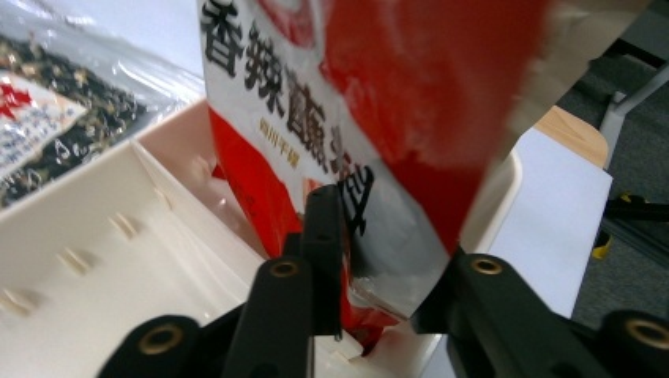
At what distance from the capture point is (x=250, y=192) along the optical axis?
0.151 m

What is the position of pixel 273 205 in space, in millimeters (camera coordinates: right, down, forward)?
(-25, 7, 141)

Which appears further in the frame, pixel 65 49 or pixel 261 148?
pixel 65 49

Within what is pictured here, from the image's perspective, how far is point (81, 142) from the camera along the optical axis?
0.192 meters

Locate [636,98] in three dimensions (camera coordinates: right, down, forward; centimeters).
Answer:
(115.0, -34.6, 129.5)

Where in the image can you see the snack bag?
[395,95]

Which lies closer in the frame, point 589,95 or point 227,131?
point 227,131

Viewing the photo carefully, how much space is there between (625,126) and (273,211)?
5.800 ft

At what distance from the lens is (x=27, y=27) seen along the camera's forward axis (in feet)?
0.759

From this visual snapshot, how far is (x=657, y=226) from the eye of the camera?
3.572 ft

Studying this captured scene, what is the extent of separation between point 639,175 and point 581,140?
1.306m

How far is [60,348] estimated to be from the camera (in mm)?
148

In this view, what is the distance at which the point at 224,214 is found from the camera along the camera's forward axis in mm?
193

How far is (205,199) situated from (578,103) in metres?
1.687

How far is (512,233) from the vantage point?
227 mm

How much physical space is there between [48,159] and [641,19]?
1694mm

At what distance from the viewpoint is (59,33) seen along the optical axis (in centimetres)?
23.3

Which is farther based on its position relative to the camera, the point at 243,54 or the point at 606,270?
the point at 606,270
